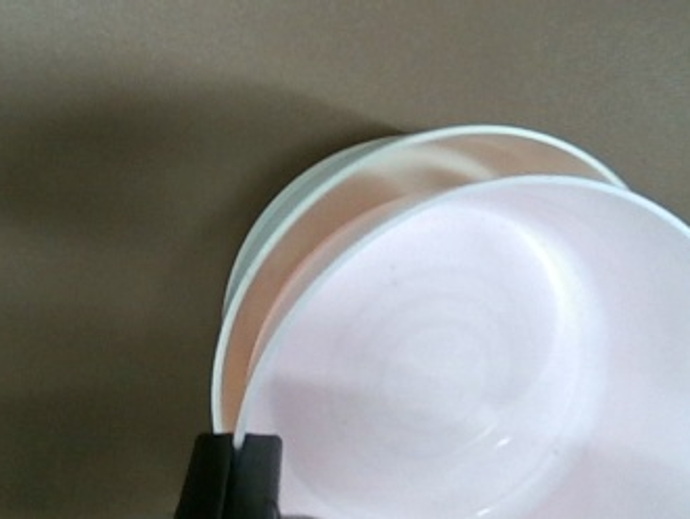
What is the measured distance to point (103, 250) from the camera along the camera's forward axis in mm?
207

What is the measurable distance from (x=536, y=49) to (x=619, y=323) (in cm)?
8.1

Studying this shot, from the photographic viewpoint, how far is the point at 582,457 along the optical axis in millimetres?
210

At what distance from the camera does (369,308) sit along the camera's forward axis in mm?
206

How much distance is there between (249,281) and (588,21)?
12.4 cm

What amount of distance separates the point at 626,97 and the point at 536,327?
0.081 m

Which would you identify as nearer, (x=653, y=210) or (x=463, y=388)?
(x=653, y=210)

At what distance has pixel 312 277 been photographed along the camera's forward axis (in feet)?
0.545

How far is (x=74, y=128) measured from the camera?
0.639 feet

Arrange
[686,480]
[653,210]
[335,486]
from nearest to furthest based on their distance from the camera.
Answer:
[653,210], [686,480], [335,486]

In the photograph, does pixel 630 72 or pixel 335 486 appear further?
pixel 630 72

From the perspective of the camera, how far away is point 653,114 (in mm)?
250

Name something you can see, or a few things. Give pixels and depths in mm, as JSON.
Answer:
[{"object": "white bowl", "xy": [312, 201], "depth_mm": 199}]

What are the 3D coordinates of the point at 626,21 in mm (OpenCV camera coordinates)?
(82, -70, 238)

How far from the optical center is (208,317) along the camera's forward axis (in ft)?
0.729

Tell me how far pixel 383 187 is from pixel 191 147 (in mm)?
51

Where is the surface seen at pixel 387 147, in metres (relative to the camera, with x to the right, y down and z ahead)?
(0.011, -0.029, 0.208)

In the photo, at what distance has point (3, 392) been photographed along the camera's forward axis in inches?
8.25
